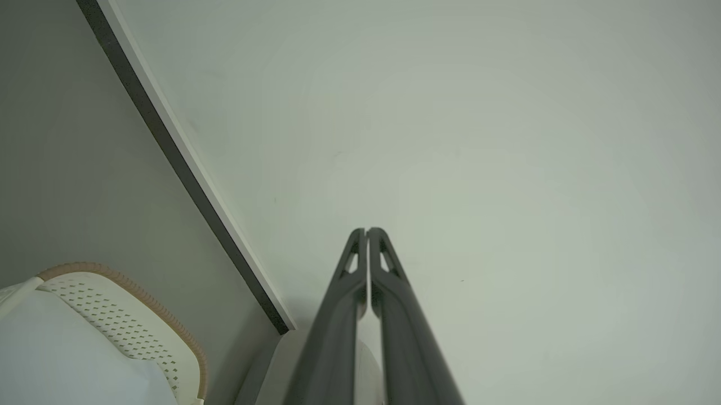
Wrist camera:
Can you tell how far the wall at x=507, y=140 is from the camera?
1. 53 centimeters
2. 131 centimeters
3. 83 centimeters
1
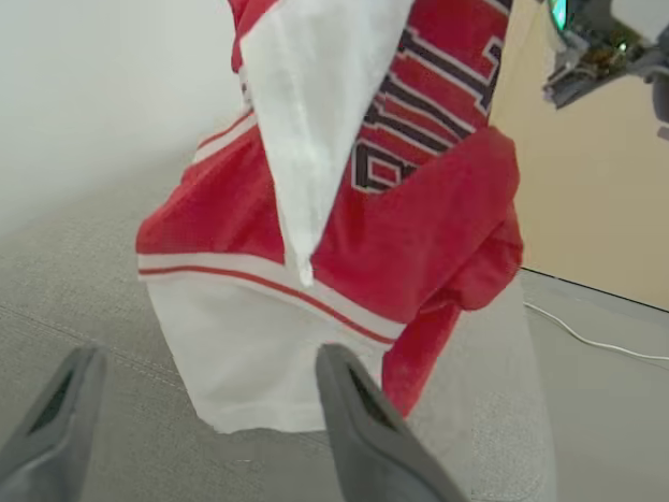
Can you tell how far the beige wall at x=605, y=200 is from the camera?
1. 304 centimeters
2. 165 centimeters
2
